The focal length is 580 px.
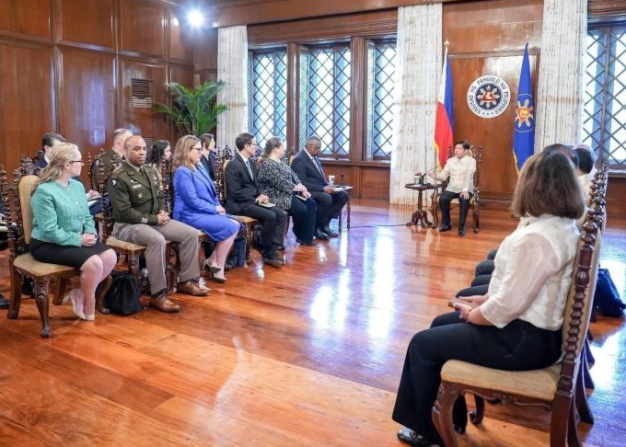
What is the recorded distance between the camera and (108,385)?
8.42 feet

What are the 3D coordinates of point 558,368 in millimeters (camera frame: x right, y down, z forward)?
(781, 461, 1833)

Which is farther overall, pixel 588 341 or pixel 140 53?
pixel 140 53

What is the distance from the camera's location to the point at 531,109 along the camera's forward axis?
746cm

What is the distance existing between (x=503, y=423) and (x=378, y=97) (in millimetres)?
7443

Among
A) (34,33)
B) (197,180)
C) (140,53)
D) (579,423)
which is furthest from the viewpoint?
(140,53)

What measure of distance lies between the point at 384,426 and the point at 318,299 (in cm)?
171

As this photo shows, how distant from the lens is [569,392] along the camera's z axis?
1734 millimetres

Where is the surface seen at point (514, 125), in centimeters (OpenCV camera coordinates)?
(270, -132, 774)

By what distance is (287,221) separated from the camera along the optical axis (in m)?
5.47

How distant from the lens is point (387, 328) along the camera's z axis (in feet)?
10.9

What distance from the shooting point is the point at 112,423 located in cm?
224

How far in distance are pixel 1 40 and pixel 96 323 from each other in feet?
18.7

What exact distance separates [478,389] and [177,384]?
1381 mm

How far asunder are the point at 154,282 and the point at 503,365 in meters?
2.42

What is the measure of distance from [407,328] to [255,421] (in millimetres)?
1327

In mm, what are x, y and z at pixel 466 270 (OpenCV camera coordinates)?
(1244, 385, 4677)

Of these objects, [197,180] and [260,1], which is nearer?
[197,180]

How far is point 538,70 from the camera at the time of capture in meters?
7.56

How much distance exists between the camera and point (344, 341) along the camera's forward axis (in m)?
3.14

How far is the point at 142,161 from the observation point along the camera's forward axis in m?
3.81

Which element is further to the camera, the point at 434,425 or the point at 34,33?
the point at 34,33

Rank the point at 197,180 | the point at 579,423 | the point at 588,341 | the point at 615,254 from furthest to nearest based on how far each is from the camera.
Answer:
the point at 615,254, the point at 197,180, the point at 588,341, the point at 579,423
